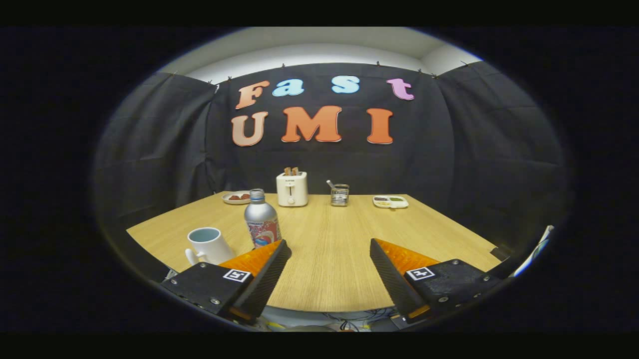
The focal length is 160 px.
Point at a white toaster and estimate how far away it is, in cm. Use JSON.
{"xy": [292, 188], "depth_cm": 74.2}
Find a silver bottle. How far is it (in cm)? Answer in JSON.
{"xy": [261, 220], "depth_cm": 28.5}
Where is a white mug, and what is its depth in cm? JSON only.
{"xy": [208, 246], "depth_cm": 21.7}
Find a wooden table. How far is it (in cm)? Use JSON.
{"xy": [330, 259], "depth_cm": 33.8}
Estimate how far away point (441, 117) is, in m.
0.762
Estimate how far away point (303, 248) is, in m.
0.386
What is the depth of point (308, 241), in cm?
42.5
